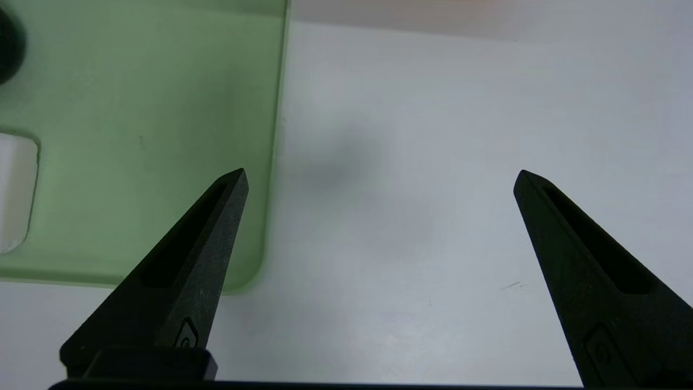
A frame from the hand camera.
1. Is the point at [143, 123] out past 0.1 m from the camera?
yep
2. Is the point at [625, 36] out past 0.7 m from the camera?
nope
3. Is the point at [530, 353] out past 0.4 m from the camera?
nope
